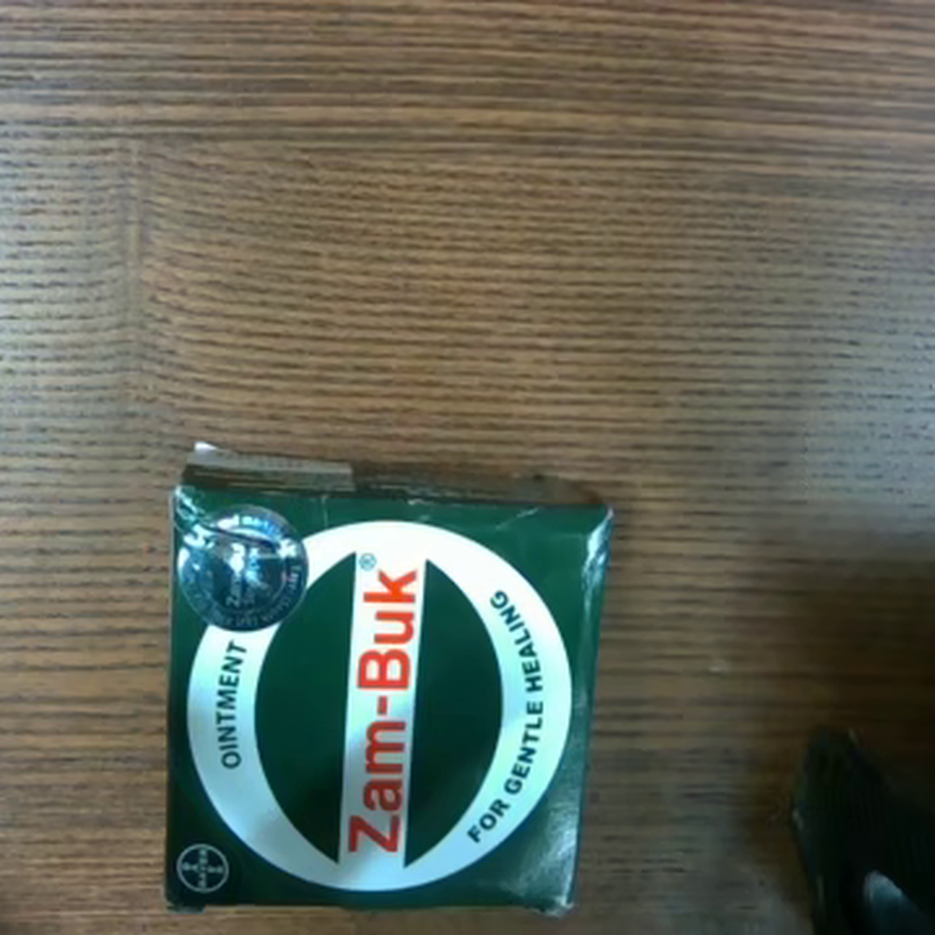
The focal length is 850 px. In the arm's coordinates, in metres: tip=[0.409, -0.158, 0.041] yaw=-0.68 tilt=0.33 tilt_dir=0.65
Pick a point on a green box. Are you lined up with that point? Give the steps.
Green box: at (388, 596)
Spot straight below the gripper: (372, 675)
Offset right in the picture ≈ 0.003 m
Offset up in the picture ≈ 0.012 m
Picture right, in the arm's axes = (cos(yaw), sin(yaw)) = (cos(-0.68), sin(-0.68)) = (0.778, -0.629)
Picture up, in the arm's axes = (-sin(yaw), cos(yaw)) = (0.629, 0.778)
Move = offset right × picture right + offset up × picture up = 0.003 × (0.778, -0.629) + 0.012 × (0.629, 0.778) = (0.010, 0.007) m
Target = tip + move = (0.409, -0.158) + (0.010, 0.007) = (0.419, -0.151) m
Length of the move = √(0.010² + 0.007²) = 0.012 m
Lined up (within 0.02 m)? 0.012 < 0.02, so yes
